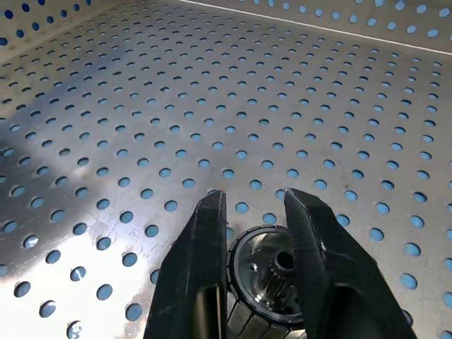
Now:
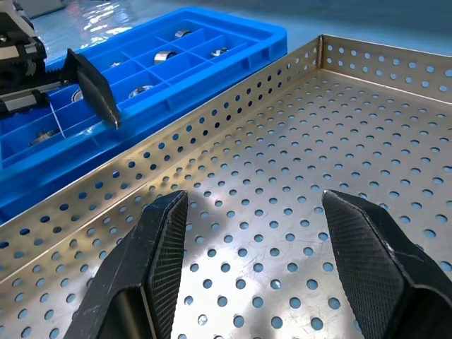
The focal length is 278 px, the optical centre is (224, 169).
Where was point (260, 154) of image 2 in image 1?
[62, 69]
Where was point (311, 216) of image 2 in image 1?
[111, 113]
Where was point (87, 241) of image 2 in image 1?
out of view
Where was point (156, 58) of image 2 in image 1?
out of view
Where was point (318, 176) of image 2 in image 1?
[122, 79]
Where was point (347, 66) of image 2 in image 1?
out of view
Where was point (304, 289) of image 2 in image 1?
[93, 176]
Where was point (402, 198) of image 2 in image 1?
[199, 84]
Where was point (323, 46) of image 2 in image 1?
out of view
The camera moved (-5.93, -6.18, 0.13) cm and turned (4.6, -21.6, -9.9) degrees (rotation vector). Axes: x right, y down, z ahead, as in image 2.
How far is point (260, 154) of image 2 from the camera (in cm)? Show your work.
Match in image 1: (62, 69)
Lens distortion: small
With the camera's turn undone = (62, 69) rotated by (-4.6, 21.6, 9.9) degrees = (198, 89)
Parallax in y = 89 - 154 = -65 px
Pixels from centre = 89 - 169 = -80 px
Depth = (focal length * move down - pixels from centre * move ahead) / parallax = (278 * (-6.18) - (-80) * 0.13) / (-65) = (-1718.04 - (-10.4)) / (-65) = -1707.64 / (-65) = 26.3 cm
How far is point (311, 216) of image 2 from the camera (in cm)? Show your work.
Match in image 1: (111, 113)
Lens distortion: small
With the camera's turn undone = (111, 113) rotated by (-4.6, 21.6, 9.9) degrees = (230, 131)
Parallax in y = 131 - 216 = -85 px
Pixels from centre = 131 - 169 = -38 px
Depth = (focal length * move down - pixels from centre * move ahead) / parallax = (278 * (-6.18) - (-38) * 0.13) / (-85) = (-1718.04 - (-4.94)) / (-85) = -1713.1 / (-85) = 20.2 cm
